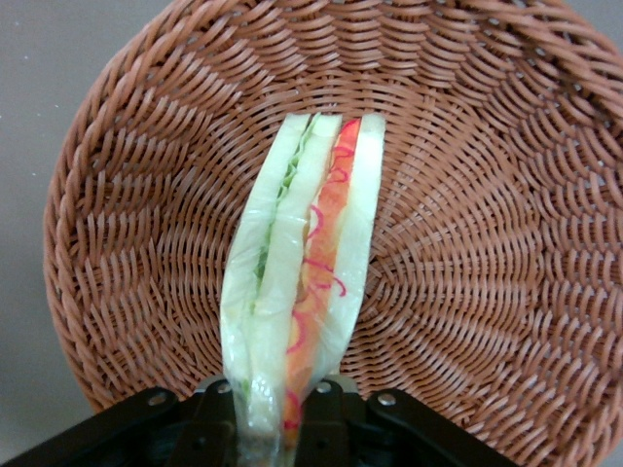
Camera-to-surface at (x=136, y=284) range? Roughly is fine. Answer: 21 cm
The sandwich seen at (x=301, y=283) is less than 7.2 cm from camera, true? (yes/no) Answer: no
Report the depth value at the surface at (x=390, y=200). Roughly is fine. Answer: 21 cm
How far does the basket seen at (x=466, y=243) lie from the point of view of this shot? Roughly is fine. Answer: 20 cm
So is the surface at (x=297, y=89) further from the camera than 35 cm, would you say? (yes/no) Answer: no
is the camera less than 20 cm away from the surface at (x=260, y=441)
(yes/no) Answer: yes
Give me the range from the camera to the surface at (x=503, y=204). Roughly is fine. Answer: 20 cm
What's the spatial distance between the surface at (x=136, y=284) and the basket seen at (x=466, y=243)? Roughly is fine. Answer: 19 cm
